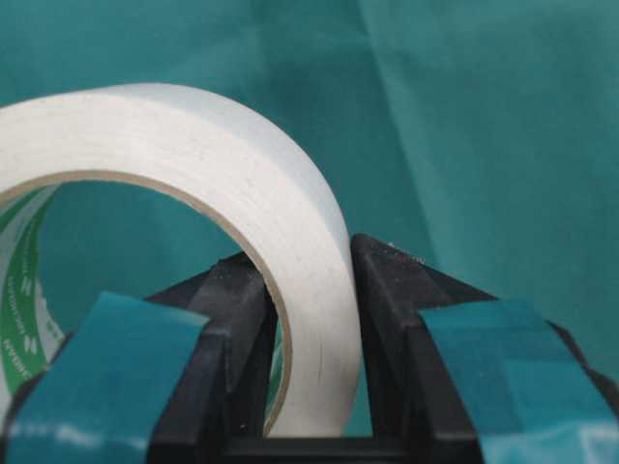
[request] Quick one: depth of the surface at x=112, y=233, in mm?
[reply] The surface at x=112, y=233 sits about 341 mm away.
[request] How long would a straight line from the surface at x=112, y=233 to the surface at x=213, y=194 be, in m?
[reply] Straight line: 0.242 m.
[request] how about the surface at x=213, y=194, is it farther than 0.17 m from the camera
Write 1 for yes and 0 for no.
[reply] 0
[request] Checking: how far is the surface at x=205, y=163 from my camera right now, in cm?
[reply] It's 11.4 cm away.
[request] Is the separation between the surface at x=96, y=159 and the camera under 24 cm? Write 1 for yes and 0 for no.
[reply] 1
